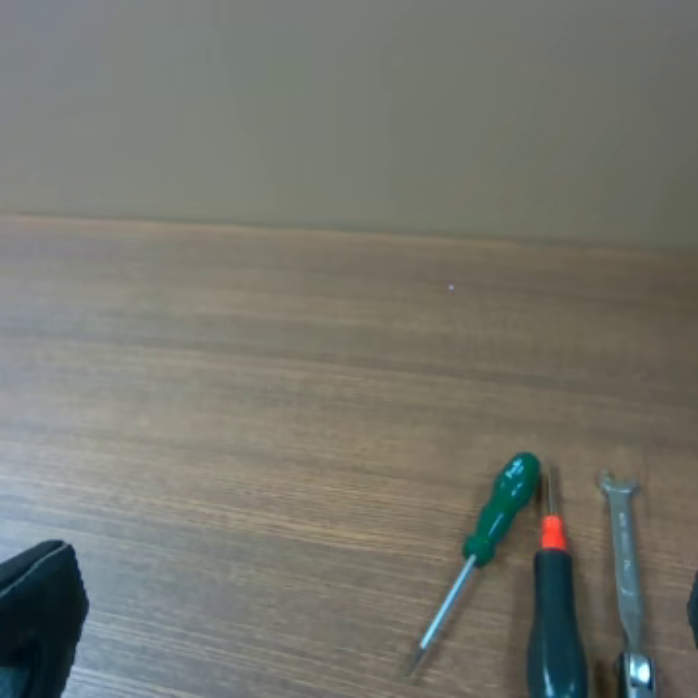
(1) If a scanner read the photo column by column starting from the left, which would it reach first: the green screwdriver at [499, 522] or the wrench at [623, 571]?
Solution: the green screwdriver
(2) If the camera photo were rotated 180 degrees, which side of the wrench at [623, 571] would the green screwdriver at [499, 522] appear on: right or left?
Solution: right
